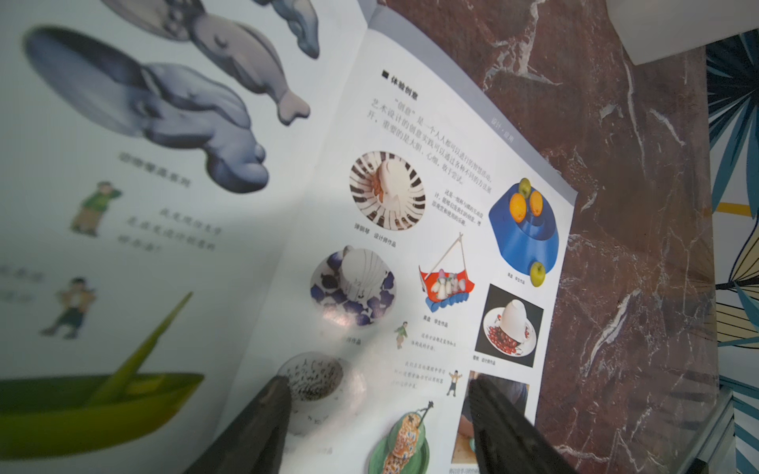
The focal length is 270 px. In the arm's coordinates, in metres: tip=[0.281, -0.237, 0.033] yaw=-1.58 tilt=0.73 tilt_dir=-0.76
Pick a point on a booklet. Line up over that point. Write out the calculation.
Booklet: at (278, 200)
Where the gripper would land: (355, 365)
Error right in the image ≈ -0.031 m
Error up in the image ≈ 0.063 m
Image right, in the arm's axes = (cos(yaw), sin(yaw)) = (cos(-1.58), sin(-1.58)) = (-0.009, -1.000)
Image up, in the arm's axes = (-sin(yaw), cos(yaw)) = (1.000, -0.009)
Move = error right · image right + error up · image up = -0.031 · (-0.009, -1.000) + 0.063 · (1.000, -0.009) = (0.063, 0.030) m
New position = tip + move = (0.281, -0.237) + (0.063, 0.030) = (0.344, -0.207) m
Length of the move = √(0.063² + 0.030²) = 0.070 m
Lined up before moving (within 0.02 m)? 0.070 ≥ 0.02, so no
